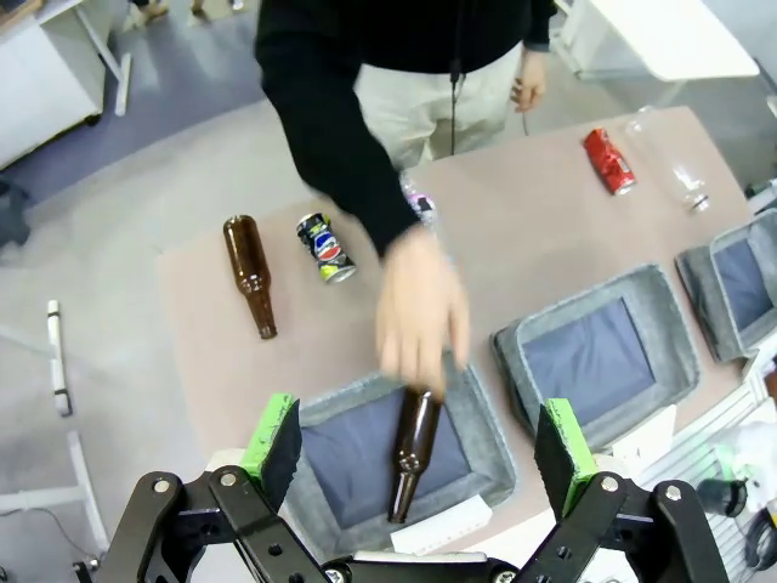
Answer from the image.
<question>If the goal is to get the brown bottle near [249, 273] nearer the photo's vertical midline, should I tap its left or right side?</question>
<answer>Left</answer>
<question>In a selfie-style mirrored version of this photo, is the brown bottle near [249, 273] on the right side?</question>
<answer>Yes</answer>
